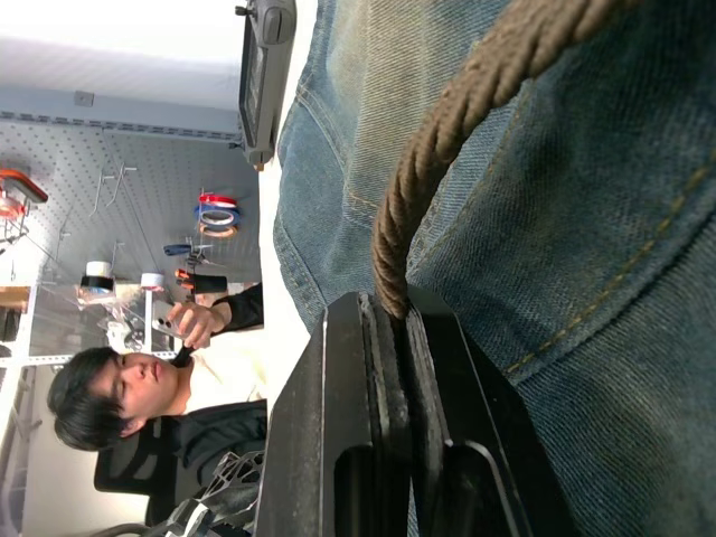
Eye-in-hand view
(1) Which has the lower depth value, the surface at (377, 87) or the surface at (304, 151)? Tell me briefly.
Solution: Pretty sure it's the surface at (377, 87).
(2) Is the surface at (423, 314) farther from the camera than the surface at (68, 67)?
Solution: No.
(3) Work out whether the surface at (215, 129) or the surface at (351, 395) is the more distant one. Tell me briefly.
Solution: The surface at (215, 129) is further away.
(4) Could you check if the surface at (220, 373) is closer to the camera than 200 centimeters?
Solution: Yes.
